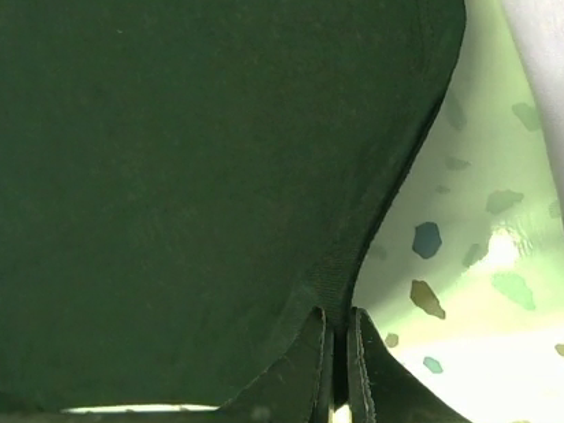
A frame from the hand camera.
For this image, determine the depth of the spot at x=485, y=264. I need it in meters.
0.194 meters
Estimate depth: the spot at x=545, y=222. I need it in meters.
0.176 meters
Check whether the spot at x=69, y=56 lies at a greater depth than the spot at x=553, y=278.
Yes
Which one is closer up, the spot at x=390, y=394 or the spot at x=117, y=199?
The spot at x=390, y=394
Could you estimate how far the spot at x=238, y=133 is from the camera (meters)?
0.247 meters
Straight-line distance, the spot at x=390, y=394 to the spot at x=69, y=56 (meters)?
0.277 meters
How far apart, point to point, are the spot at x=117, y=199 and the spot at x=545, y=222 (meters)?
0.227 meters
